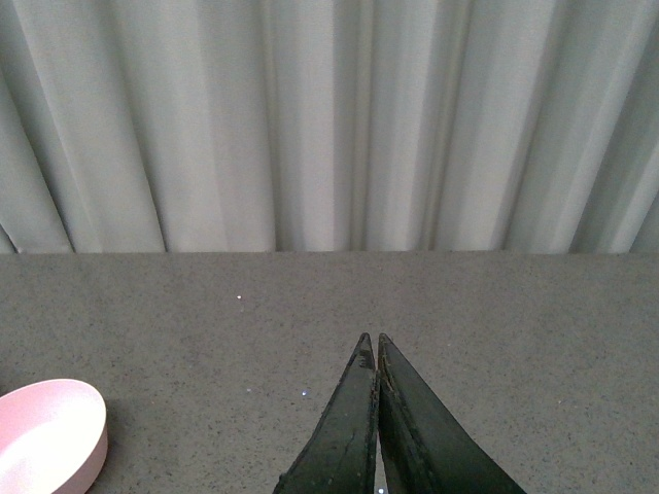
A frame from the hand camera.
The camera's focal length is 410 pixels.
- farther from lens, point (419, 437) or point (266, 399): point (266, 399)
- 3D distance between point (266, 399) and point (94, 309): 28 centimeters
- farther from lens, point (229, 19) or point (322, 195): point (322, 195)
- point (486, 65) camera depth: 54 centimeters
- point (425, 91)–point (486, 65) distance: 9 centimeters
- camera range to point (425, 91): 54 centimeters
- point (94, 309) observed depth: 54 centimeters
